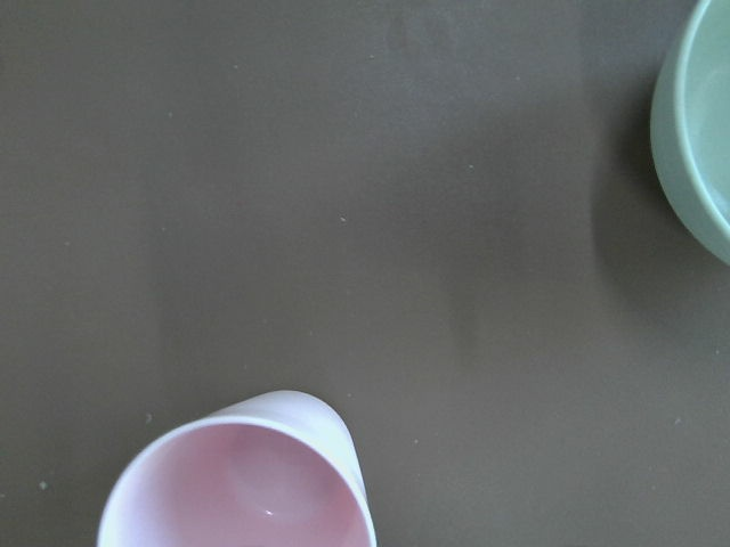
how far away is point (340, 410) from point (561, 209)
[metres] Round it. roughly 0.13 metres
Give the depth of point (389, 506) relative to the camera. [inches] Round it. Maybe 9 inches.
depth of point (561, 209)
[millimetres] Roughly 223 millimetres.
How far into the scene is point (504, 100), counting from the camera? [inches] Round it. The camera is 9 inches from point (504, 100).
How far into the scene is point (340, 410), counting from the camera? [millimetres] It's about 225 millimetres away.
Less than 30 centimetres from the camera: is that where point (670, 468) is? Yes.
